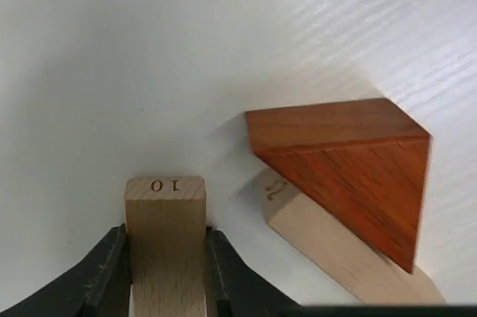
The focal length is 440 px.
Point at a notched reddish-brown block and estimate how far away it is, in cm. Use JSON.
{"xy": [356, 155], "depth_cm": 10.5}
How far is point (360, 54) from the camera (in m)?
0.118
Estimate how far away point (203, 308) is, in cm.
14.2
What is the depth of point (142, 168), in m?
0.138
